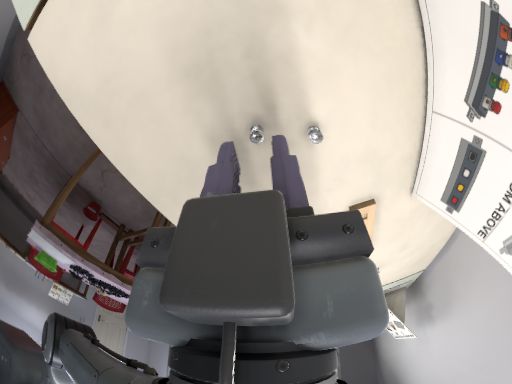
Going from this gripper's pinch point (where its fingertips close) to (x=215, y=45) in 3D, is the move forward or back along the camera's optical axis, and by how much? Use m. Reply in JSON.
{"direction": "back", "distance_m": 0.031}

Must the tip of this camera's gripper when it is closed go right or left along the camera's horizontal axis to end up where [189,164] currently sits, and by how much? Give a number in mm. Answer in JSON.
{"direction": "left", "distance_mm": 74}

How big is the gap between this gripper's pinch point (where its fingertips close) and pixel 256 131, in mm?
24

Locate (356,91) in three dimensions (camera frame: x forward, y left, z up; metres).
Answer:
(0.148, -0.092, 0.092)

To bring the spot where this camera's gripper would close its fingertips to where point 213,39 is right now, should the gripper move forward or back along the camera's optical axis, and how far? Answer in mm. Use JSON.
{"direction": "back", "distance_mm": 35}

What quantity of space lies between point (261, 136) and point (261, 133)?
11 mm

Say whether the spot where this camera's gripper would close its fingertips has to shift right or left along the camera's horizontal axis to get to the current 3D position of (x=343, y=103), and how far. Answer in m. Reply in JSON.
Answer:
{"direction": "right", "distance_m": 0.082}

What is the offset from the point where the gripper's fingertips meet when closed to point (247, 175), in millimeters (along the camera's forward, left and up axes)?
(66, 9, -13)

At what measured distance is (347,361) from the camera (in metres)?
1.890

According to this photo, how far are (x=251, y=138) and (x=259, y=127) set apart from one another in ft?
0.042

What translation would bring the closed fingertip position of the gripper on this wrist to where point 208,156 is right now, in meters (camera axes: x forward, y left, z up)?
(0.048, 0.050, 0.006)

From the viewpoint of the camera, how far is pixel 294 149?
196 millimetres

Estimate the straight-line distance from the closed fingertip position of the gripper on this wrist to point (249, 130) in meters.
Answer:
0.038

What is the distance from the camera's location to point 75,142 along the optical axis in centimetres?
98.7

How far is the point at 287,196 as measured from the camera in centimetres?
9.6

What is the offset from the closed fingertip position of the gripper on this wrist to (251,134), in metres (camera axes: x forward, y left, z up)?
(0.012, 0.003, 0.019)

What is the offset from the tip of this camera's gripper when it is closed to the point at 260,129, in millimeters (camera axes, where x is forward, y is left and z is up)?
(17, -5, 25)

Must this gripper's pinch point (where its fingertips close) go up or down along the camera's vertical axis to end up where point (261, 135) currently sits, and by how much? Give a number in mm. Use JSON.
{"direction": "up", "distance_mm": 22}

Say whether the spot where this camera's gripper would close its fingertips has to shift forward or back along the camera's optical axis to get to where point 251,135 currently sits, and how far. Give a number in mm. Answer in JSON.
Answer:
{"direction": "forward", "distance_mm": 23}
